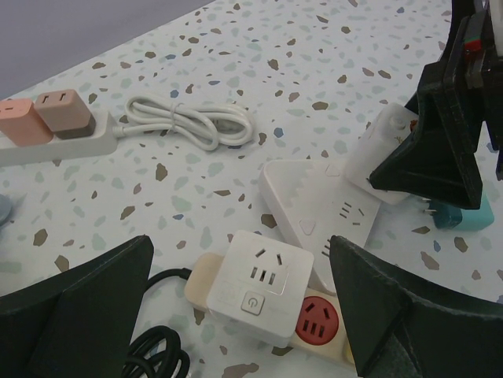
Q: If you stuck a marker halfway between the white cube socket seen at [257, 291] and the plug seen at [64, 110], which side of the marker would the plug be on, right or left?
A: left
Q: If the arm on the image's left takes whichever of the two is further left, which does it take, the white cube socket or the plug?
A: the plug
Q: Treating the image as a 2D array with row 0 at the bottom, is the white cube socket in a lower-numbered row than the plug?
A: yes
